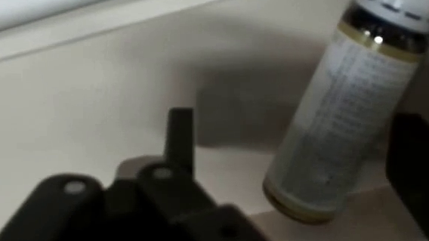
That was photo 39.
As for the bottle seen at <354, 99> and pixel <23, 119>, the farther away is pixel <23, 119>.
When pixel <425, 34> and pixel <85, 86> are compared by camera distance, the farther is pixel <85, 86>.
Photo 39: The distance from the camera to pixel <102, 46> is 17cm.
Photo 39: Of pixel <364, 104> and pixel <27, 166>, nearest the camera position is pixel <364, 104>.
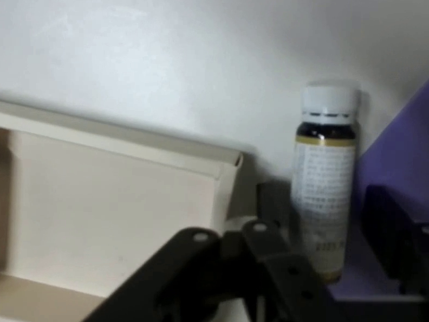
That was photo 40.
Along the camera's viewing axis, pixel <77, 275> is 20cm out.
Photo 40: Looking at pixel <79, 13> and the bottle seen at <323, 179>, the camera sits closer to the bottle seen at <323, 179>.
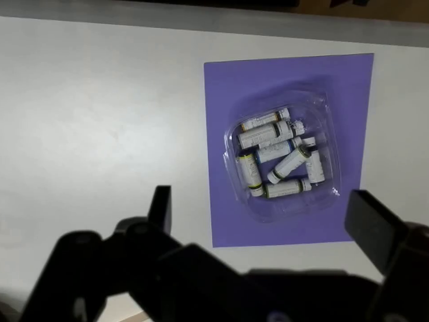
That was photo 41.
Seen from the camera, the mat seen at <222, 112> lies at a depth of 53cm.
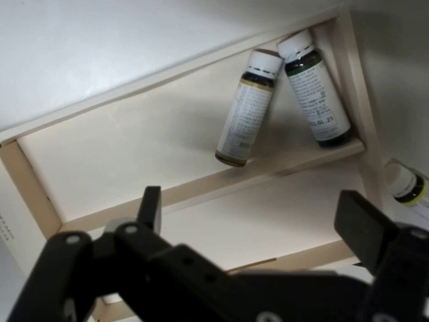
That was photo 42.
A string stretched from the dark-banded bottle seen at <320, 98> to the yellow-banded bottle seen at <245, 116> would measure 5cm.
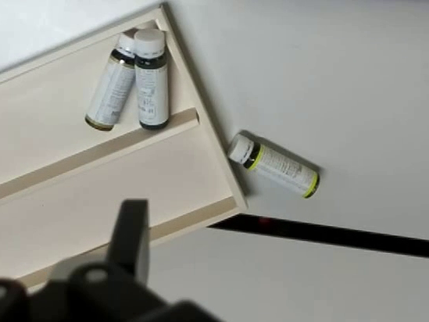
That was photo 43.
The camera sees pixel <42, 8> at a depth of 43cm.
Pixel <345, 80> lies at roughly 47cm from the camera.
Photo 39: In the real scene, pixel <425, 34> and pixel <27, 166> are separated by 13cm, point to point.
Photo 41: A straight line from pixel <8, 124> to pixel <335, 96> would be 53cm long.
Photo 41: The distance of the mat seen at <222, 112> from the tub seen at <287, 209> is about 21cm.
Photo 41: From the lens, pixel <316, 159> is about 53cm away.
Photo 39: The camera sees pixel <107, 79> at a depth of 17cm.
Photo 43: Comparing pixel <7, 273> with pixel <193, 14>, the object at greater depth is pixel <7, 273>.
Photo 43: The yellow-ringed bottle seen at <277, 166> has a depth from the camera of 47cm.
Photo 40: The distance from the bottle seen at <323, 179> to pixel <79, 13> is 12cm.
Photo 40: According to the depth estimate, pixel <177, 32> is 17cm from the camera.
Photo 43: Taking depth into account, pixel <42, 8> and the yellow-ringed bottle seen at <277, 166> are 22cm apart.
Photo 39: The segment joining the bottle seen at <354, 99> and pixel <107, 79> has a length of 8cm.
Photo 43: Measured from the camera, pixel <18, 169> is 48cm away.
